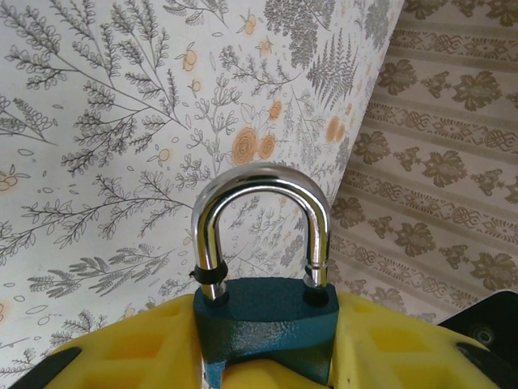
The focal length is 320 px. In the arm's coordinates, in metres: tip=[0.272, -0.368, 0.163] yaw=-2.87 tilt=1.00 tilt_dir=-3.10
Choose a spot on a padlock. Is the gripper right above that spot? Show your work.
Padlock: at (278, 319)
Spot straight below the gripper: (29, 174)
Error right in the picture ≈ -0.009 m (measured parallel to the ground, though from here the point appears right of the landing spot)
Error up in the picture ≈ 0.015 m (measured parallel to the ground, though from here the point appears below the landing spot)
Picture right, in the arm's axes = (cos(yaw), sin(yaw)) = (cos(-2.87), sin(-2.87)) = (-0.963, -0.268)
Picture up, in the arm's axes = (-sin(yaw), cos(yaw)) = (0.268, -0.963)
Move = error right * picture right + error up * picture up = -0.009 * (-0.963, -0.268) + 0.015 * (0.268, -0.963) = (0.013, -0.012) m
Goal = tip + move = (0.272, -0.368) + (0.013, -0.012) = (0.285, -0.380) m
Distance to move = sqrt(0.013^2 + (-0.012)^2) = 0.018 m
Lined up (within 0.02 m)? 0.018 < 0.02, so yes
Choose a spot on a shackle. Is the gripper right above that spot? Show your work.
Shackle: at (248, 178)
Spot straight below the gripper: (29, 174)
Error right in the picture ≈ 0.000 m
Error up in the picture ≈ 0.046 m
Picture right, in the arm's axes = (cos(yaw), sin(yaw)) = (cos(-2.87), sin(-2.87)) = (-0.963, -0.268)
Picture up, in the arm's axes = (-sin(yaw), cos(yaw)) = (0.268, -0.963)
Move = error right * picture right + error up * picture up = 0.000 * (-0.963, -0.268) + 0.046 * (0.268, -0.963) = (0.012, -0.044) m
Goal = tip + move = (0.272, -0.368) + (0.012, -0.044) = (0.284, -0.412) m
Distance to move = sqrt(0.012^2 + (-0.044)^2) = 0.046 m
Lined up (within 0.02 m)? 0.046 >= 0.02, so no
